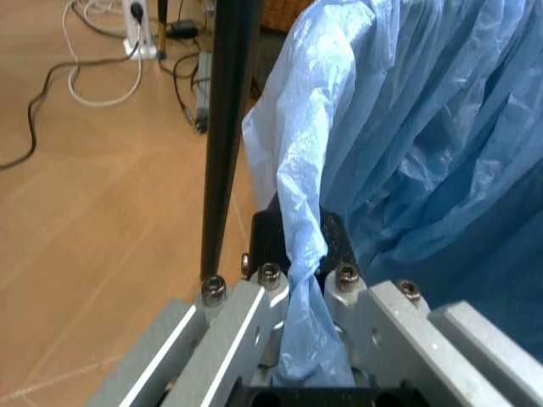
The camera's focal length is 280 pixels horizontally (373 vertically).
Question: Tell me the distance from the camera to the bag @ (x=407, y=153). Measure in inches. Just the number.
Answer: 6.9

Question: How far away from the viewer does the spot at (x=204, y=53) sit (inches)? Just the number.
Answer: 36.3

Question: depth of the spot at (x=96, y=186)
Measure in inches. Just the number.
Answer: 24.2

Question: I'd like the distance from the camera to the spot at (x=345, y=29). Measure in inches. Just the number.
Answer: 4.2

Question: which of the spot at (x=36, y=340) and the spot at (x=310, y=34) does the camera see from farther away
Answer: spot at (x=36, y=340)

Question: Work out how far the spot at (x=497, y=89) is from the camera's viewpoint. Measure in inches. Just the number.
Answer: 5.7

Question: Compute the depth of the spot at (x=114, y=271) in camera coordinates. Measure in inches. Just the number.
Answer: 20.5

Question: I'm wondering how far the spot at (x=204, y=53) is from the bag @ (x=407, y=153). Measure in inches. Just the number.
Answer: 34.8

